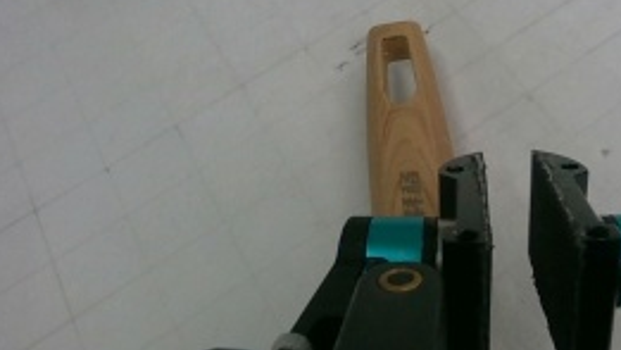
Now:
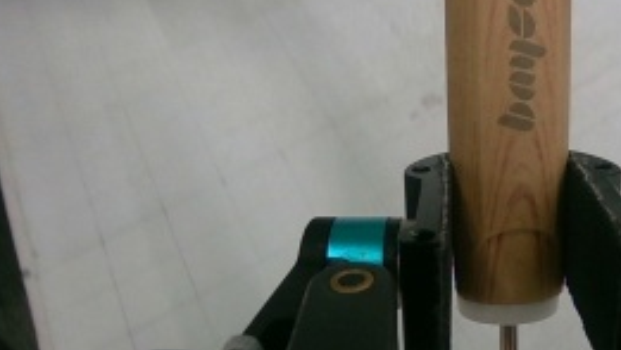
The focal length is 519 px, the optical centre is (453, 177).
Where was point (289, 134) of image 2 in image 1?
[186, 102]
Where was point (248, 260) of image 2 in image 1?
[135, 268]
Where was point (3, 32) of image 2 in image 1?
out of view
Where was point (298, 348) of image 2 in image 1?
on the gripper
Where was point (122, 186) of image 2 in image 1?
out of view
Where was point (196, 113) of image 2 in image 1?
[76, 83]
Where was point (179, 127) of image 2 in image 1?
[56, 103]
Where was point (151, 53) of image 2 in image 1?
[24, 12]
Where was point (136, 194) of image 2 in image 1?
[3, 191]
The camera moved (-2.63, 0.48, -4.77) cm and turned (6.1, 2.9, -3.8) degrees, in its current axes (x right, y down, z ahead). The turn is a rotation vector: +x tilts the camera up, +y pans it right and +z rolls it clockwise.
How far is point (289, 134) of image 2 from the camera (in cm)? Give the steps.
Match in image 1: (186, 102)
Lens distortion: small
Corrected for the turn = (186, 102) rotated by (-6.1, -2.9, 3.8) degrees = (159, 138)
Parallax in x = 159 - 289 = -130 px
Pixels from centre = 159 - 453 = -294 px
Depth = (focal length * move right - pixels from centre * move ahead) / parallax = (519 * (-2.63) - (-294) * (-4.77)) / (-130) = (-1364.97 - 1402.38) / (-130) = -2767.35 / (-130) = 21.3 cm
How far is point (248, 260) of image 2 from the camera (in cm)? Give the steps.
Match in image 1: (135, 268)
Lens distortion: small
Corrected for the turn = (135, 268) rotated by (-6.1, -2.9, 3.8) degrees = (82, 307)
Parallax in x = 82 - 248 = -166 px
Pixels from centre = 82 - 453 = -371 px
Depth = (focal length * move right - pixels from centre * move ahead) / parallax = (519 * (-2.63) - (-371) * (-4.77)) / (-166) = (-1364.97 - 1769.67) / (-166) = -3134.64 / (-166) = 18.9 cm
